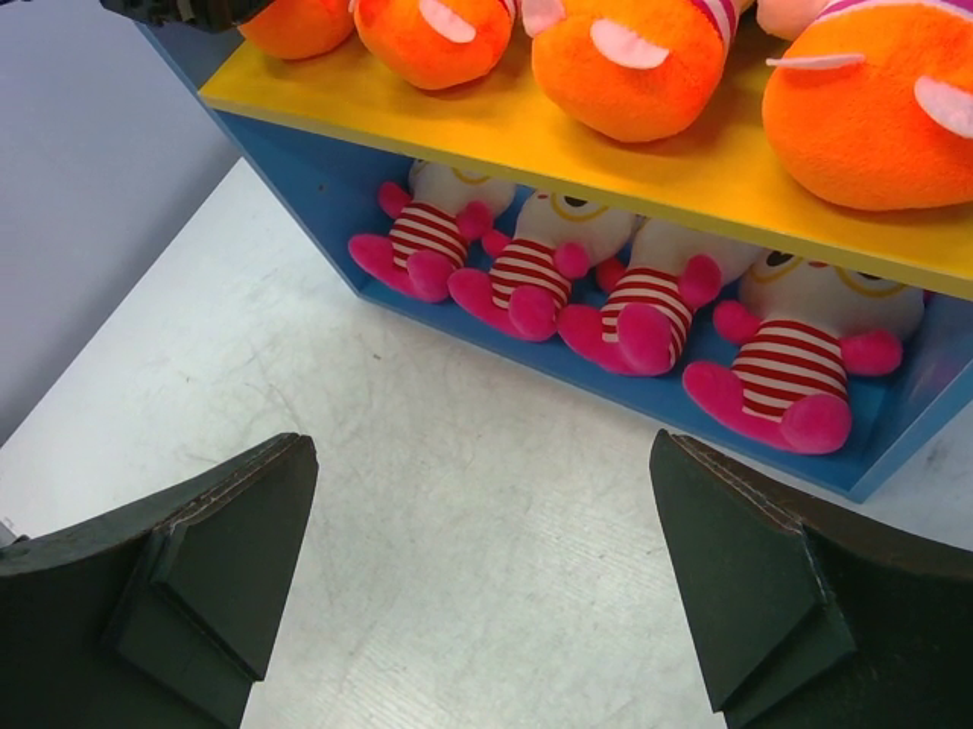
Ignoring sideways offset, the peach-headed toy located at [680, 266] is ahead of the fingertips along the gripper's axis by 276 mm.
The along-axis distance from the fingertips to the doll located at [633, 67] works out to 148 mm.
With the gripper as reference, the yellow shelf board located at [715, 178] sits to the right.
The left-right offset of the peach-headed toy located at [680, 266] with respect to the end effector is 157 mm right.
Measured against the claw, the doll located at [633, 67] lies right.
